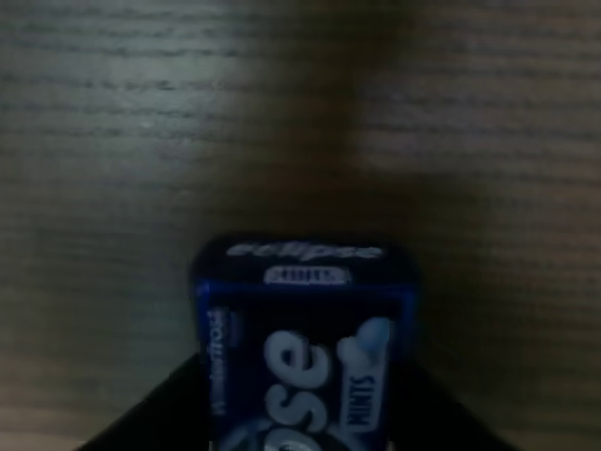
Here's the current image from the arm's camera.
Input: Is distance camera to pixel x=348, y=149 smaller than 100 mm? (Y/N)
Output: Y
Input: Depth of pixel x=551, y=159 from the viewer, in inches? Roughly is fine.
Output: 3 in or so.
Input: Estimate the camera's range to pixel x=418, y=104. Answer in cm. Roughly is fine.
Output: Pixel x=418, y=104 sits about 8 cm away.
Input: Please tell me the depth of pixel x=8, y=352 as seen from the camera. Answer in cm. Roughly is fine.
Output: Around 10 cm.
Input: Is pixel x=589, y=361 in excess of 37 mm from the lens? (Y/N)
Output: Y
